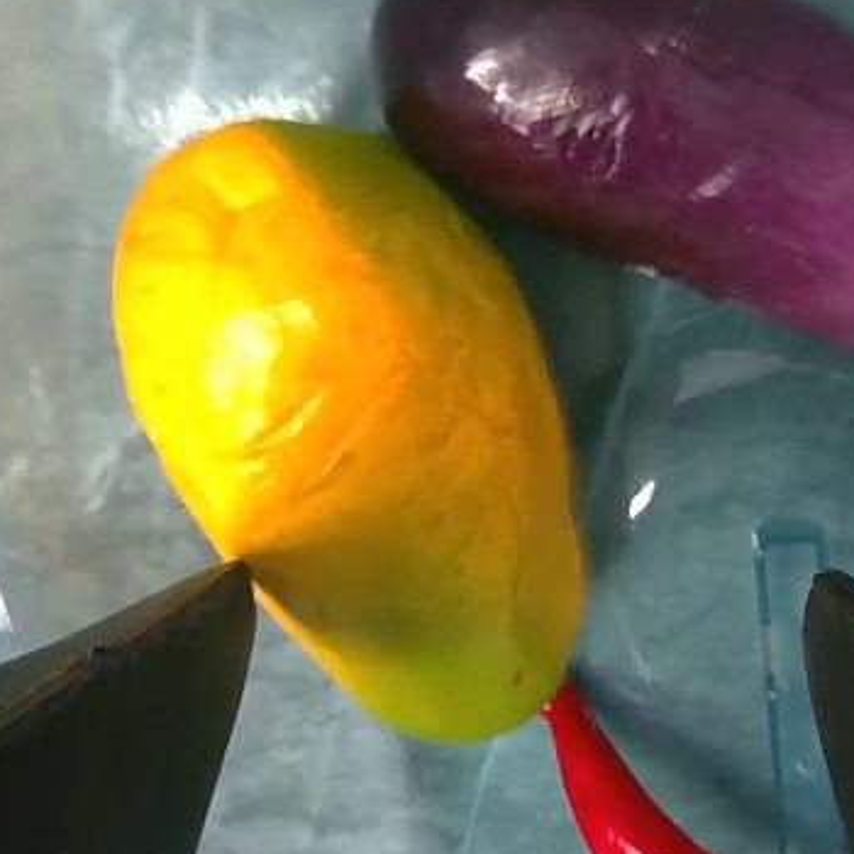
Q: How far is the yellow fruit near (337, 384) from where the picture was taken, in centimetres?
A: 13.1 centimetres.
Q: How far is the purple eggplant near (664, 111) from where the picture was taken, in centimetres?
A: 12.5 centimetres.
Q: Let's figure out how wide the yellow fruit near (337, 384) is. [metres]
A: 0.059 metres.
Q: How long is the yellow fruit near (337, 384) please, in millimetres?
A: 106 millimetres.
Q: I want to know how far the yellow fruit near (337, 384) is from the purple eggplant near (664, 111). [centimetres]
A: 5.7 centimetres.
